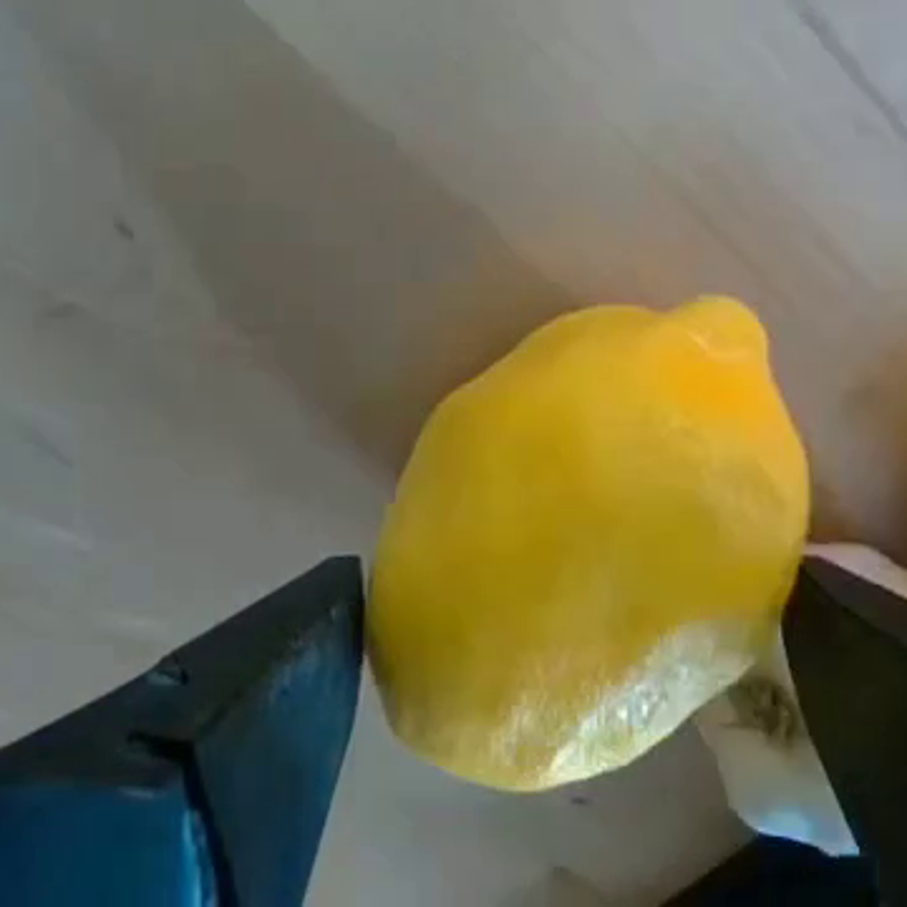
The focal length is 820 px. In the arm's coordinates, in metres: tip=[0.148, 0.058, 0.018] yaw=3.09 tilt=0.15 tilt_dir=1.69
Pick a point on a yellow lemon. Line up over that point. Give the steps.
Yellow lemon: pixel (598, 520)
Where the gripper would land: (593, 592)
Gap right in the image ≈ -0.002 m
Gap up in the image ≈ 0.020 m
Image right, in the arm's axes = (cos(yaw), sin(yaw)) = (cos(3.09), sin(3.09)) = (-0.999, 0.052)
Image up, in the arm's axes = (-sin(yaw), cos(yaw)) = (-0.052, -0.999)
Move = gap right · image right + gap up · image up = -0.002 · (-0.999, 0.052) + 0.020 · (-0.052, -0.999) = (0.001, -0.020) m
Target = tip + move = (0.148, 0.058) + (0.001, -0.020) = (0.149, 0.038) m
Distance to move = √(0.001² + (-0.020)²) = 0.02002 m
Lined up already (within 0.02 m)? 0.02002 ≥ 0.02, so no
